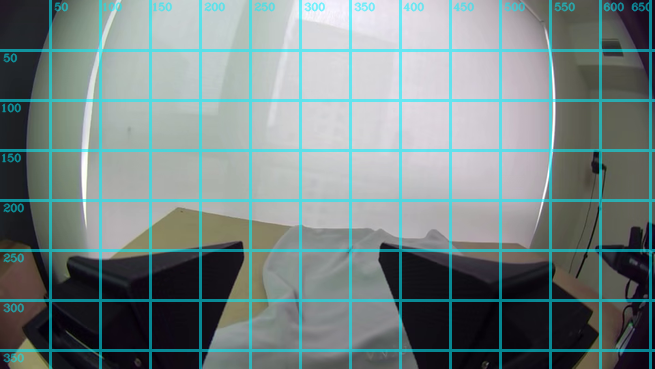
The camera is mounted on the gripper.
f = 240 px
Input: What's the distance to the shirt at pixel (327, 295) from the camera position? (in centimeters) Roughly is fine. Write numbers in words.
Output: thirty-two centimetres
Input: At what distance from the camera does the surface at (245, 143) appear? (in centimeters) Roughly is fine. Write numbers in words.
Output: fifty-five centimetres
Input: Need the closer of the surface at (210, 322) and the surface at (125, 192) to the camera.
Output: the surface at (210, 322)
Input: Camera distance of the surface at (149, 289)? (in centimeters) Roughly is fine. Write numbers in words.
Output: four centimetres
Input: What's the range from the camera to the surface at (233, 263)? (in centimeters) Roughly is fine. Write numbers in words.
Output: nine centimetres
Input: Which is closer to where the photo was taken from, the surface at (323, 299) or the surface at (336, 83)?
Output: the surface at (323, 299)
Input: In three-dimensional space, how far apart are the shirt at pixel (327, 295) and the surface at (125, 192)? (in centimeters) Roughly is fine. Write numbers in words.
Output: sixty-two centimetres
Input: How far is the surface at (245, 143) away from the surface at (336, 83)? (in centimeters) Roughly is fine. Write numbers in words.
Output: twenty-seven centimetres
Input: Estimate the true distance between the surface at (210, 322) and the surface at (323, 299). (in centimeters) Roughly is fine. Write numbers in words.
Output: twenty-six centimetres
